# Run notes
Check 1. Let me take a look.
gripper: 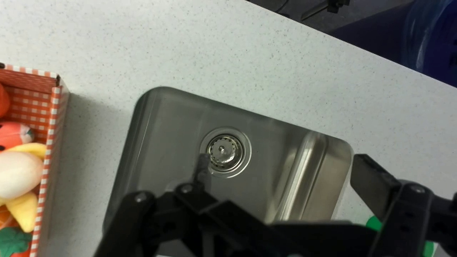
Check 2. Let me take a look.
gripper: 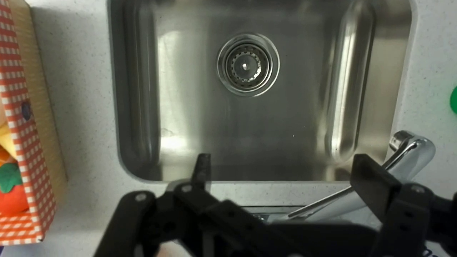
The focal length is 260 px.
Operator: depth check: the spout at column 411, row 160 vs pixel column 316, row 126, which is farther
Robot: Pixel column 316, row 126
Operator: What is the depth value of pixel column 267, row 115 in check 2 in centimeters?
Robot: Around 51.5 cm
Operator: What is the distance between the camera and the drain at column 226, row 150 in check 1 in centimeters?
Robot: Around 59.1 cm
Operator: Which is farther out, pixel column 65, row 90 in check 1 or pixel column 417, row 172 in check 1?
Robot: Pixel column 417, row 172 in check 1
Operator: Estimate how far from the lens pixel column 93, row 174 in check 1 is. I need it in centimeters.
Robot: Around 38.2 cm
